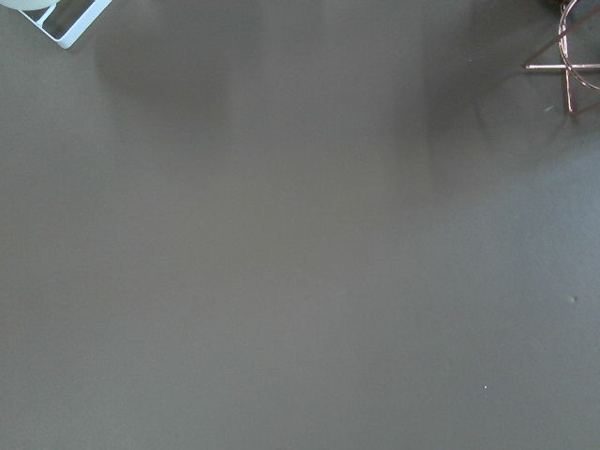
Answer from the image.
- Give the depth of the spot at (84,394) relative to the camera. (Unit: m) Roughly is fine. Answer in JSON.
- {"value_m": 0.36}
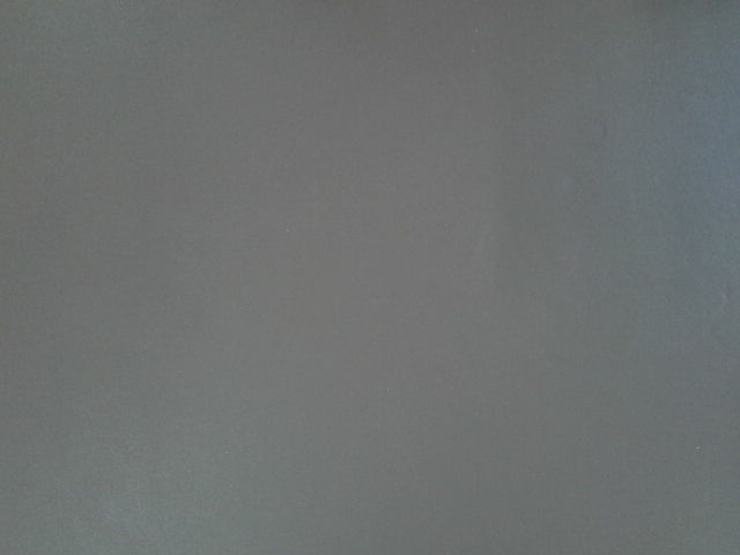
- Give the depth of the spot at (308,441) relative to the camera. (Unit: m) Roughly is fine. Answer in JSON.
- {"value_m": 0.31}
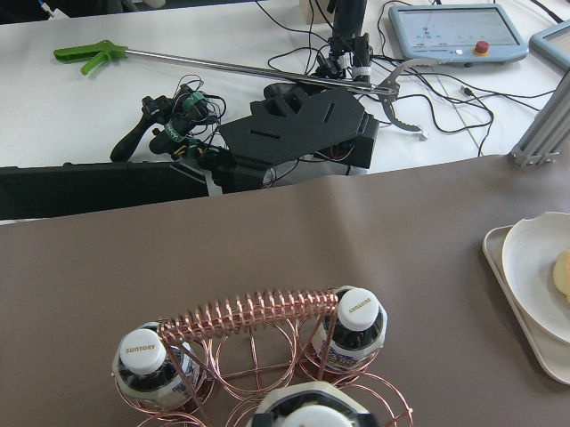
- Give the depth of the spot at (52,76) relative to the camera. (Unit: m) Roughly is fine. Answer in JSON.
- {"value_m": 0.93}
